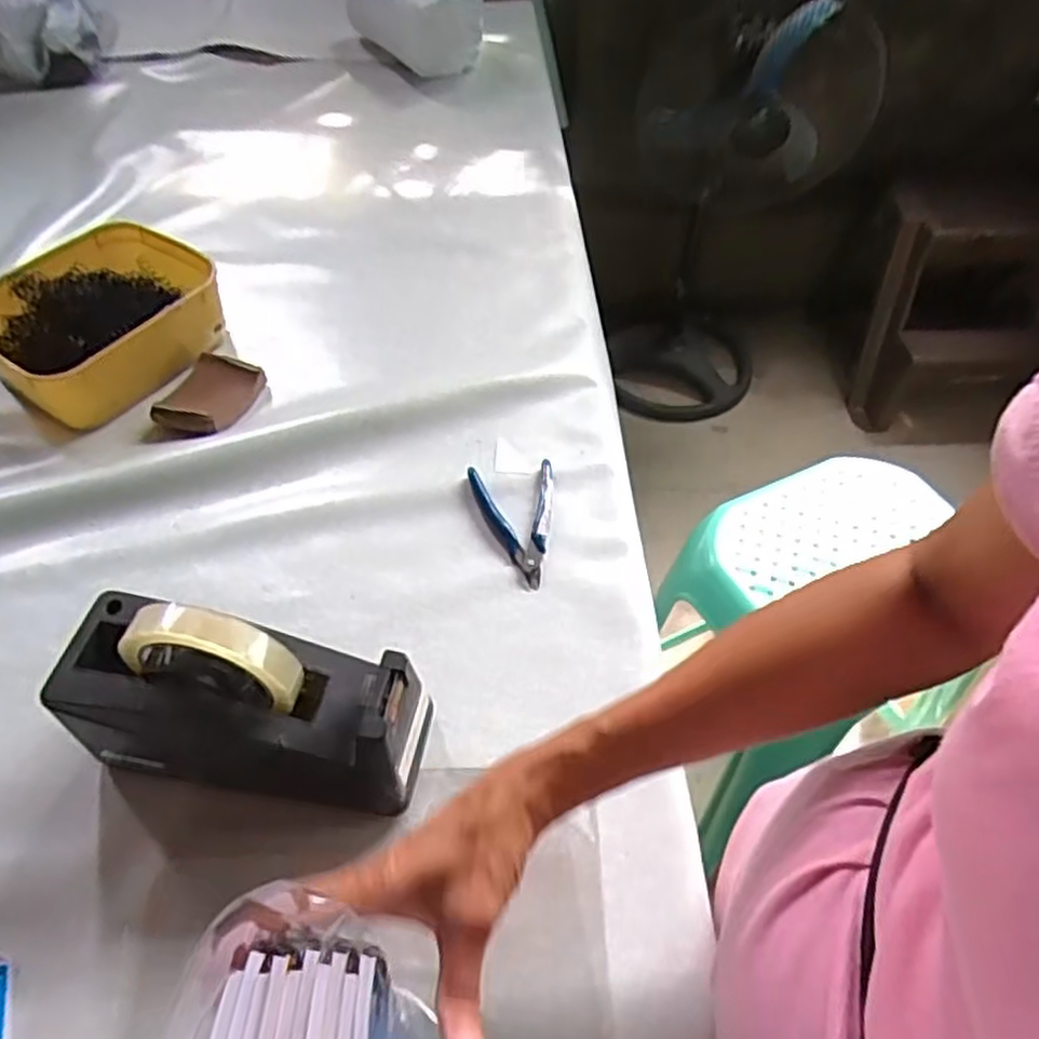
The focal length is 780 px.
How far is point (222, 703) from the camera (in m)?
0.419
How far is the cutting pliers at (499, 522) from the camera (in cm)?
62.0
